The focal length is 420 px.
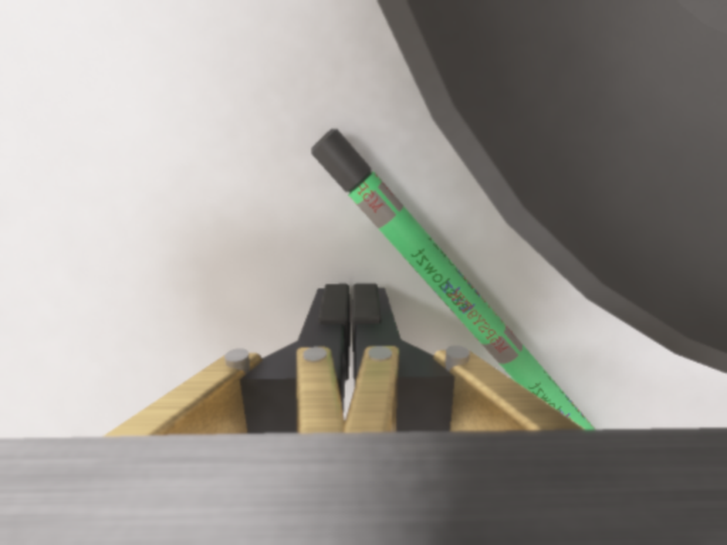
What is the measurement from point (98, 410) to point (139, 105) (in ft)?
0.33

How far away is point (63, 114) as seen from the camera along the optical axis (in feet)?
0.35

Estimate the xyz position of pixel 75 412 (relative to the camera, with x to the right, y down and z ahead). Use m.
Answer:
(-0.097, 0.047, 0.142)

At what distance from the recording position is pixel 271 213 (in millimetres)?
115

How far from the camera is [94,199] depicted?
11.6 cm

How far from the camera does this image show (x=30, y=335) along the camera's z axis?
132mm

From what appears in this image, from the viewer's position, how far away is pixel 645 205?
8.7 cm

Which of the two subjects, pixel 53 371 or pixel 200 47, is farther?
pixel 53 371

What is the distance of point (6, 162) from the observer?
0.371ft

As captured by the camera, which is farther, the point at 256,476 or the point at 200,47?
the point at 200,47

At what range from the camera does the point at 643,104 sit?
0.306 feet

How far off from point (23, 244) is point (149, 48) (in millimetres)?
68

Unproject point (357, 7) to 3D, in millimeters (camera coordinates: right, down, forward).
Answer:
(-1, -61, 97)

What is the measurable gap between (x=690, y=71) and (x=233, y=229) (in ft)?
0.38

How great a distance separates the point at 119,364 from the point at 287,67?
0.341ft

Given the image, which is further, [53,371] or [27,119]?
[53,371]

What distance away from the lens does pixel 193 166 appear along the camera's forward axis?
0.11 meters
